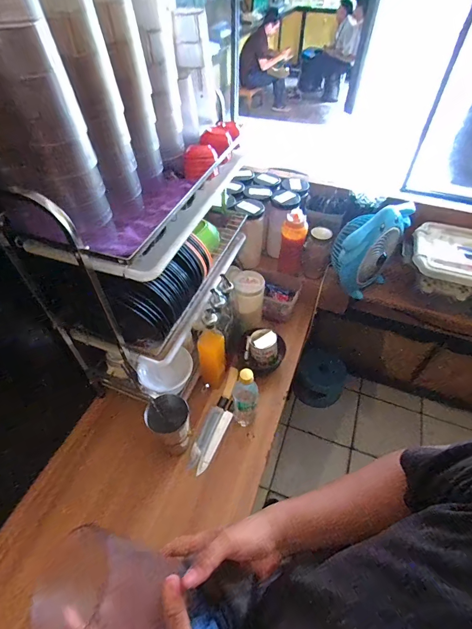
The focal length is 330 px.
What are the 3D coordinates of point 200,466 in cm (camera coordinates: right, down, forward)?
(-8.4, 36.2, 78.4)

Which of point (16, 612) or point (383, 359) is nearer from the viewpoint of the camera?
point (16, 612)

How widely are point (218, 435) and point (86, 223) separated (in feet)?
1.922

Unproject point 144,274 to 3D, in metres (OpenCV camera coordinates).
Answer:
(-0.134, -0.058, 0.484)

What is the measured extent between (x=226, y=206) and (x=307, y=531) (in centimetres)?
81.7

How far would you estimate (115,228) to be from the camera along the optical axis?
53.6 cm

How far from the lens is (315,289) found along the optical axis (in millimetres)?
1057

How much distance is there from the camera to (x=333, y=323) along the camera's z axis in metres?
1.700

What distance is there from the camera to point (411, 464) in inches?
15.87

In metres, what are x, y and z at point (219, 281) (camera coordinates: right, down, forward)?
(-0.039, -0.080, 0.810)

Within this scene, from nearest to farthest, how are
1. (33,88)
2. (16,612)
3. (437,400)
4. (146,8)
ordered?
(33,88)
(146,8)
(16,612)
(437,400)

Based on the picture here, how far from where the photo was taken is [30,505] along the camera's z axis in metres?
0.737

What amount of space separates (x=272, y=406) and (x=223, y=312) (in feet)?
0.934

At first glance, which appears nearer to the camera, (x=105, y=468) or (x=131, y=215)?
(x=131, y=215)

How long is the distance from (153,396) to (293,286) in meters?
0.561

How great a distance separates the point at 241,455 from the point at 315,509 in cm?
42.6

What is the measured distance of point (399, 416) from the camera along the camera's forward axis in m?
1.619

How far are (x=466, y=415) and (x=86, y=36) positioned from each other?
1784mm

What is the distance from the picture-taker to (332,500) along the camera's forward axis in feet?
1.322

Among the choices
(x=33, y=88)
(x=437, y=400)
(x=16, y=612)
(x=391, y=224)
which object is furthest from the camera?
(x=437, y=400)

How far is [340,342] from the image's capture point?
1.735 m

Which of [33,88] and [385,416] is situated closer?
[33,88]

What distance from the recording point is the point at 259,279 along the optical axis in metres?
0.906
